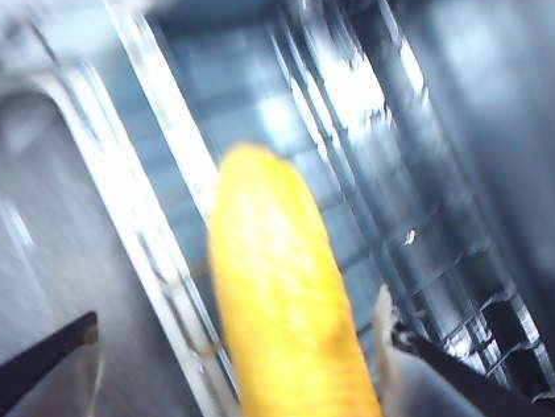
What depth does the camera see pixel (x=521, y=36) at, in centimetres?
30.3 cm.

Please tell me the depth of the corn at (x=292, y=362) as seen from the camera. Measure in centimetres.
12.4 cm.

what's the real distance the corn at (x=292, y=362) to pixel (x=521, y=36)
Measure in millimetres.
243 mm.

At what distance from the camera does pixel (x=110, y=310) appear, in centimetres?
23.7 cm.

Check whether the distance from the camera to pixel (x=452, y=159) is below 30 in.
Yep.

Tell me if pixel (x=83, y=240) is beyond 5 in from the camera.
Yep.

